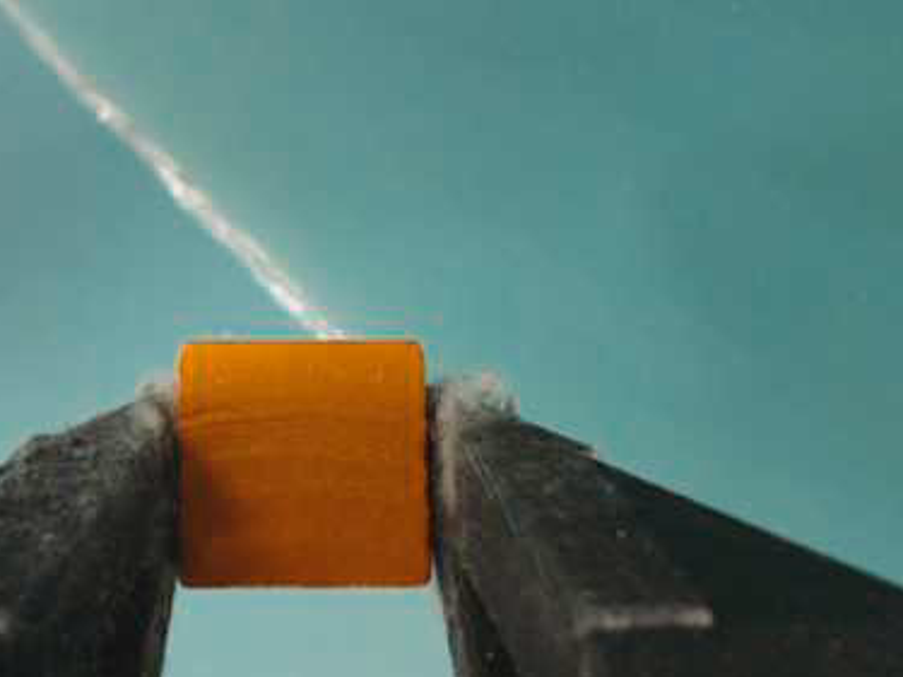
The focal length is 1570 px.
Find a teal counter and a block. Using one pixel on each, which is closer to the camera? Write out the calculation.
Teal counter: pixel (713, 56), depth ≈ 31.7 cm
Block: pixel (307, 461), depth ≈ 14.1 cm
Compare the depths: 14.1 < 31.7
Answer: block
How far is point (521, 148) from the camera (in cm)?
32.5
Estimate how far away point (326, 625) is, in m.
0.32
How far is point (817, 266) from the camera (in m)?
0.31
